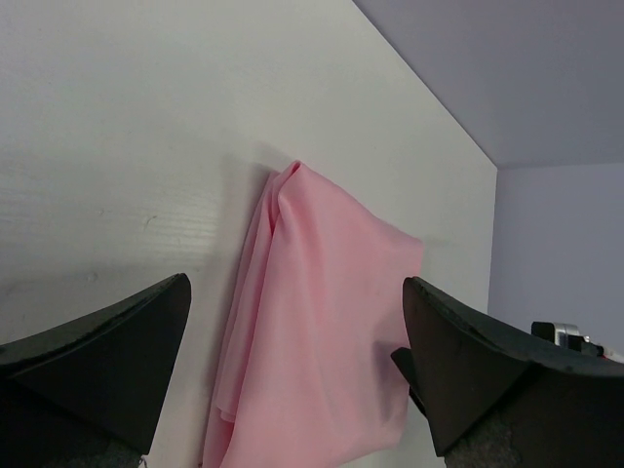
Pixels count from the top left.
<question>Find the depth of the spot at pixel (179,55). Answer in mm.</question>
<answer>199 mm.</answer>
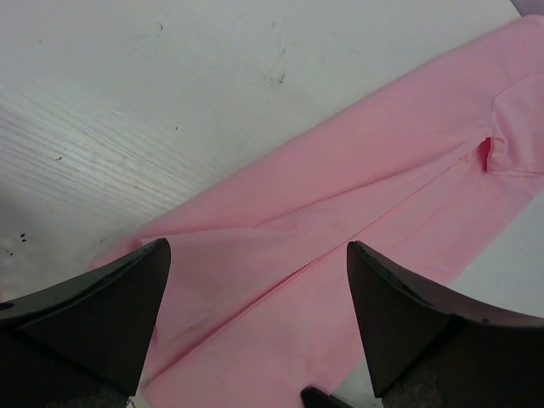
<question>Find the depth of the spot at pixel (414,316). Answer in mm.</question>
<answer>80 mm.</answer>
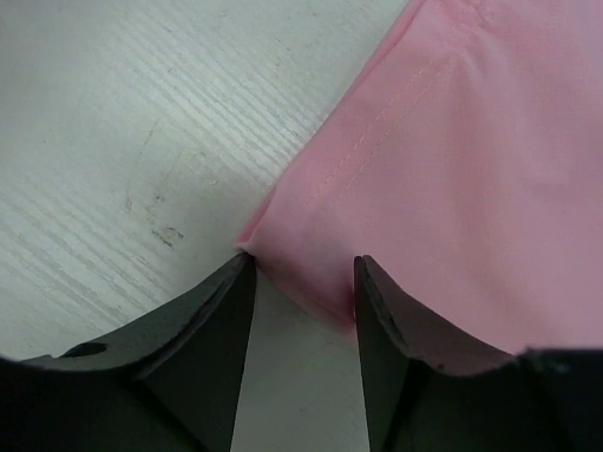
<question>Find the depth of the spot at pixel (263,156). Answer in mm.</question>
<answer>153 mm.</answer>
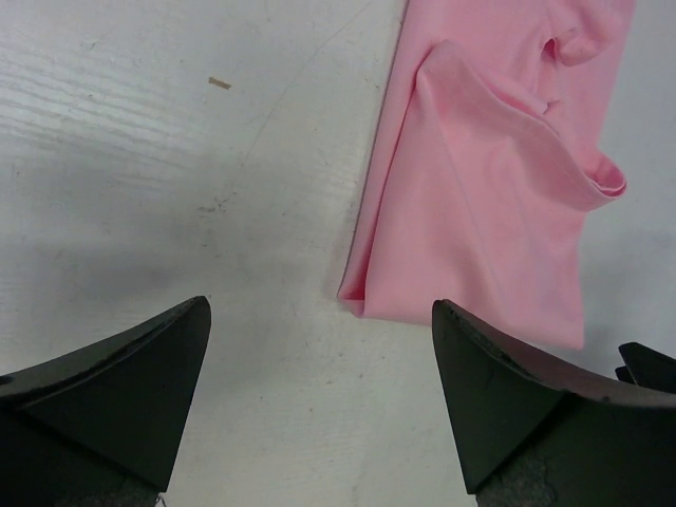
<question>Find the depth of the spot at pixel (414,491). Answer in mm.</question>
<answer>330 mm.</answer>
